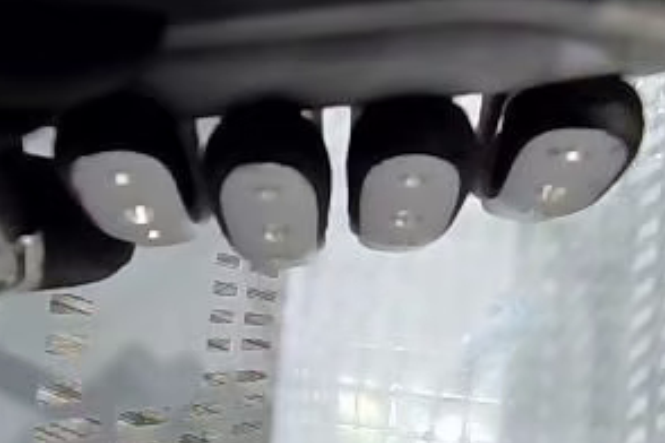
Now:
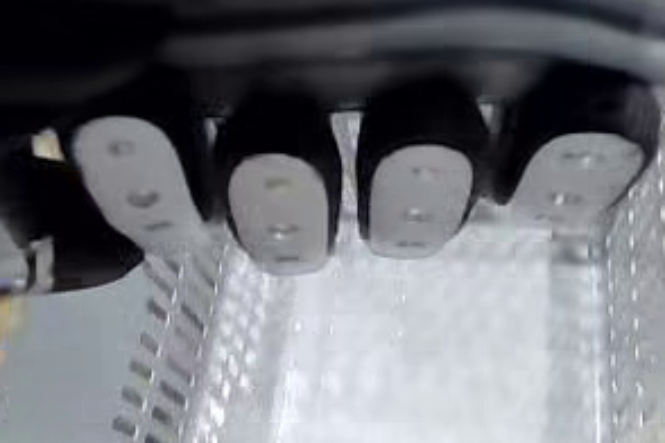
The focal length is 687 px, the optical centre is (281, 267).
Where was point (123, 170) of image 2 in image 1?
moved
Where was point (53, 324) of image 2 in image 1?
out of view
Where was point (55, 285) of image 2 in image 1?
on the gripper
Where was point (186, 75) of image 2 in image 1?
on the gripper
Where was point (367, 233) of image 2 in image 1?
on the gripper
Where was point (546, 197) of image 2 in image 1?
on the gripper
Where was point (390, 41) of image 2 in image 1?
on the gripper
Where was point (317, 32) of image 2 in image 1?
on the gripper
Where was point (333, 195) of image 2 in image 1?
on the gripper
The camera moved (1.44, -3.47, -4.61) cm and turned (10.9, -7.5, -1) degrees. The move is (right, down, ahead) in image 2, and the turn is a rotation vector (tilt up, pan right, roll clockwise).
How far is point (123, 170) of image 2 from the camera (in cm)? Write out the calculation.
In image 1: it moved, so can't triangulate
Estimated depth ≈ 8.2 cm
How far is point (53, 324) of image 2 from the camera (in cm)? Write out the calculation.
In image 1: out of view, so can't triangulate
Estimated depth ≈ 24.2 cm
